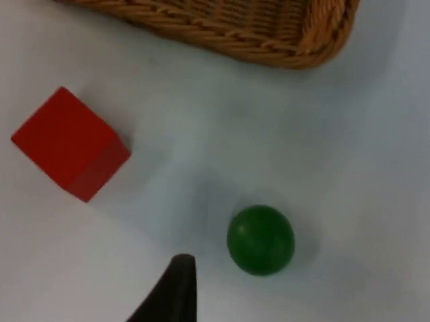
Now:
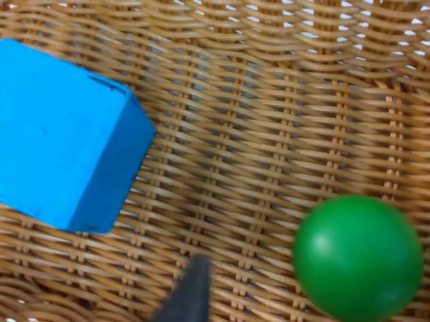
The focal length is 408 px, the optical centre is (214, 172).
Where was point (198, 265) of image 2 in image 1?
on the gripper
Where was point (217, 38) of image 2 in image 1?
out of view
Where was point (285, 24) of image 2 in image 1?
out of view
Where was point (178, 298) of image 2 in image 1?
on the gripper
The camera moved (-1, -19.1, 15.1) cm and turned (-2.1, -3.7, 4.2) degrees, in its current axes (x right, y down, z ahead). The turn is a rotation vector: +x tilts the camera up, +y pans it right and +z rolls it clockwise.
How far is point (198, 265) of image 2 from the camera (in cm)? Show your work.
Same point in image 1: it moves with the camera, so can't triangulate
Depth ≈ 10.6 cm
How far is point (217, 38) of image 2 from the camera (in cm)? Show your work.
Same point in image 1: out of view, so can't triangulate
Depth ≈ 19.0 cm
